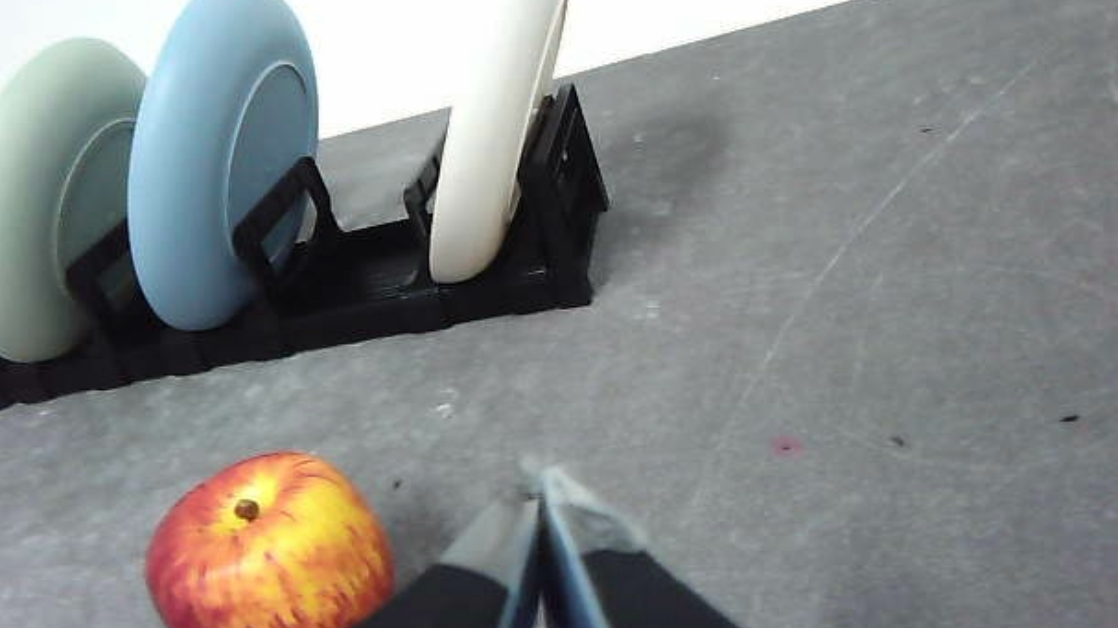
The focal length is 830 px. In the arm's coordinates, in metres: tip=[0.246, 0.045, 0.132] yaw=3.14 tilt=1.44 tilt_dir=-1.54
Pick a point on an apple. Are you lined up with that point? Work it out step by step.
Apple: at (267, 551)
Going straight down, the gripper lands: below the picture
Gap right in the picture: about -0.098 m
Gap up in the picture: about 0.075 m
Picture right, in the arm's axes = (cos(yaw), sin(yaw)) = (cos(3.14), sin(3.14)) = (-1.000, 0.002)
Picture up, in the arm's axes = (-sin(yaw), cos(yaw)) = (-0.002, -1.000)
Move = gap right * picture right + gap up * picture up = -0.098 * (-1.000, 0.002) + 0.075 * (-0.002, -1.000) = (0.098, -0.075) m
New position = tip + move = (0.246, 0.045) + (0.098, -0.075) = (0.344, -0.030) m
Length of the move = sqrt(0.098^2 + (-0.075)^2) = 0.123 m
Lined up (within 0.02 m)? 0.123 >= 0.02, so no
